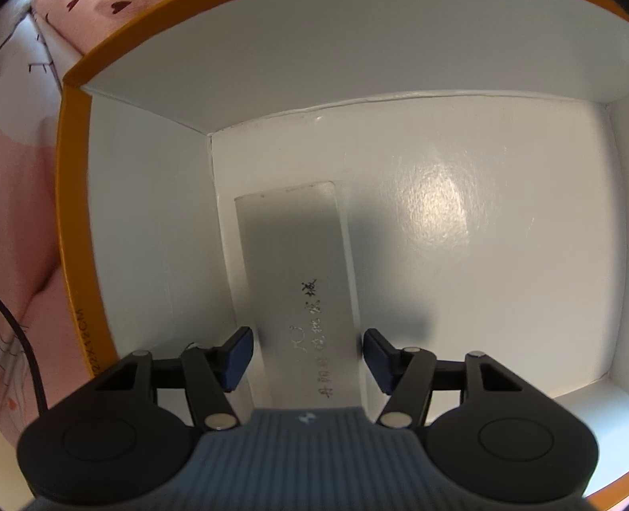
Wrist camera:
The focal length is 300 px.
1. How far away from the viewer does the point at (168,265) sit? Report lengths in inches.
About 5.0 inches from the camera.
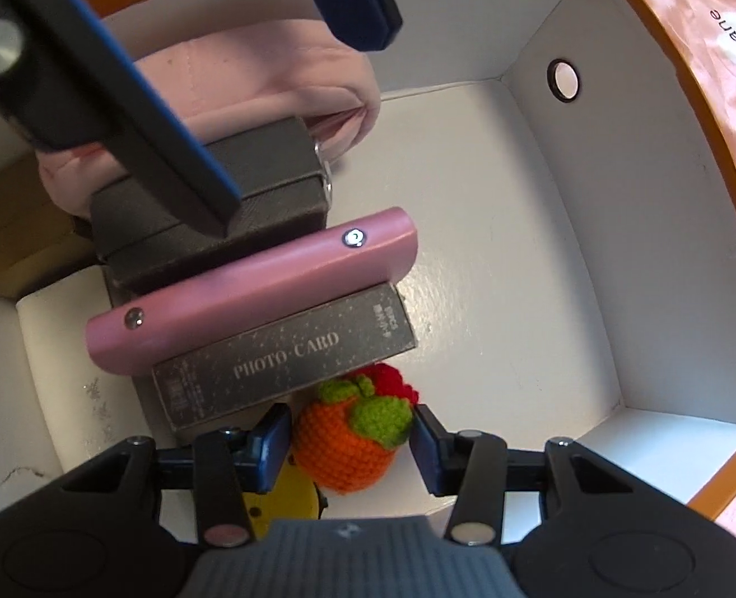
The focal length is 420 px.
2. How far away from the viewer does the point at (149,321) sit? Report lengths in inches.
About 4.1 inches from the camera.
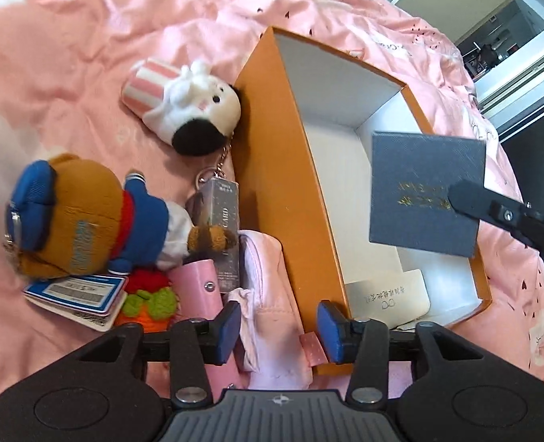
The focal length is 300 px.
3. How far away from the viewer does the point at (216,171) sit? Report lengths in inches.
About 10.7 inches from the camera.
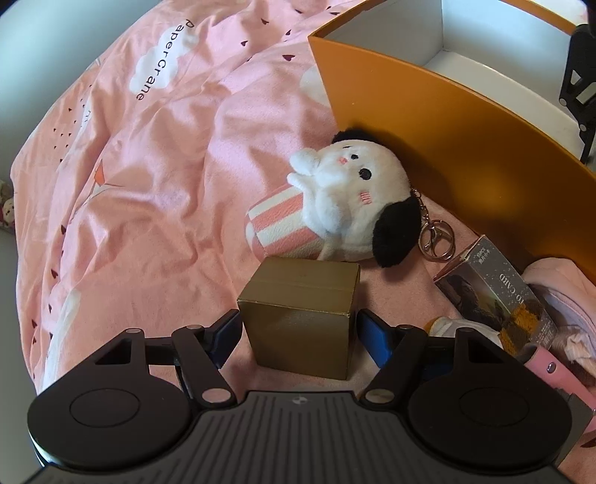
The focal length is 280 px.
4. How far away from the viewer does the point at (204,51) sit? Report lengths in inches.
About 13.6 inches from the camera.
